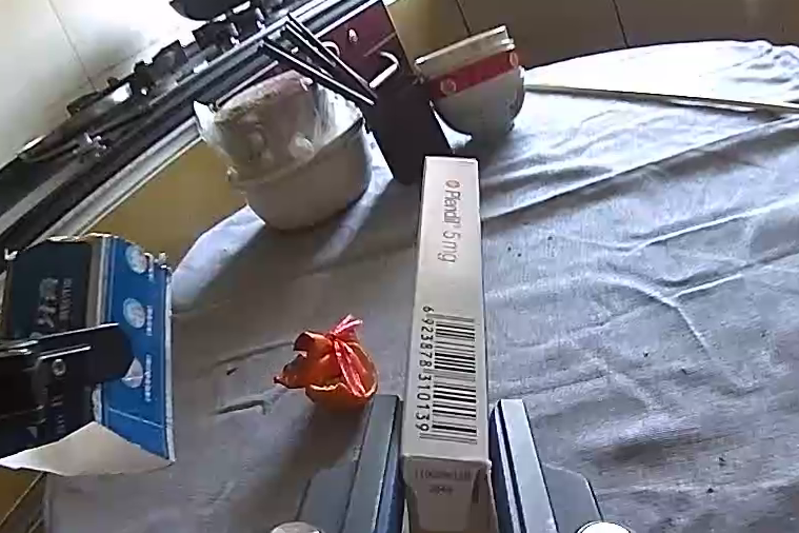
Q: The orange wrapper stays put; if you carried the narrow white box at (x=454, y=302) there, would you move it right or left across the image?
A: left
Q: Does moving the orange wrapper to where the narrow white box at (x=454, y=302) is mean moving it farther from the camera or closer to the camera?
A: closer
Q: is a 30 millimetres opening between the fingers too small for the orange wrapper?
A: Yes
